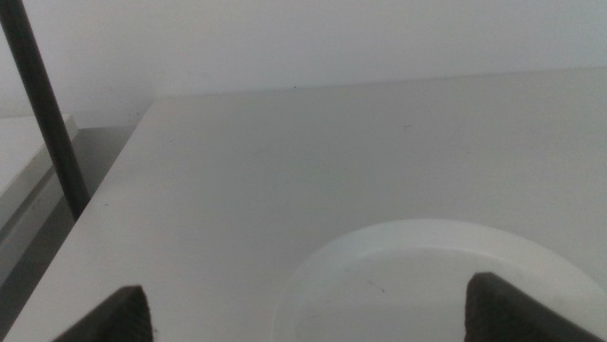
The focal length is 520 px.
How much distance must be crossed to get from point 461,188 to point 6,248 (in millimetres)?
395

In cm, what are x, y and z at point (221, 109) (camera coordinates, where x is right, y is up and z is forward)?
(-9.5, 7.1, 59.9)

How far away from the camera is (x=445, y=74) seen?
615mm

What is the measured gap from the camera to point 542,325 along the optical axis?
0.09m

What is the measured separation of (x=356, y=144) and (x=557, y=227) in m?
0.19

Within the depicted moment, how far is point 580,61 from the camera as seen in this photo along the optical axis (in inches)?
23.75

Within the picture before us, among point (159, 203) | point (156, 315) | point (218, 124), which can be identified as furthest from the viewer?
point (218, 124)

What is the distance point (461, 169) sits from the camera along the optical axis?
0.44 m

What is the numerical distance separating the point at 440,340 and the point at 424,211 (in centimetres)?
12.6

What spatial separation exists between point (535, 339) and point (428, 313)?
0.735ft

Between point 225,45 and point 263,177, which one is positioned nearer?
point 263,177

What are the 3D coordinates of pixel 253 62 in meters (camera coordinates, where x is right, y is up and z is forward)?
(-0.059, 0.127, 0.608)

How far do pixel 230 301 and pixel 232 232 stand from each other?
0.07 meters

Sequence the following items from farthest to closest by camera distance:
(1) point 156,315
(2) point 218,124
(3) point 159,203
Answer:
(2) point 218,124
(3) point 159,203
(1) point 156,315

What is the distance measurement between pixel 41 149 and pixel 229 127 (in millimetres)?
190

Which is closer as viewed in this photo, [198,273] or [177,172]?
[198,273]

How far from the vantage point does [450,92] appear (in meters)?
0.59

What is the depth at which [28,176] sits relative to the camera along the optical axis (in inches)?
19.33

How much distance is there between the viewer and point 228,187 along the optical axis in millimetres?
446

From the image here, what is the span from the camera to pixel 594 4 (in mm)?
571

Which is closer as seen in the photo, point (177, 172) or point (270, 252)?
point (270, 252)

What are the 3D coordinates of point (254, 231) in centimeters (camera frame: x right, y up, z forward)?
(-3.7, -4.6, 38.8)

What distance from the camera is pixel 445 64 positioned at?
1.992ft
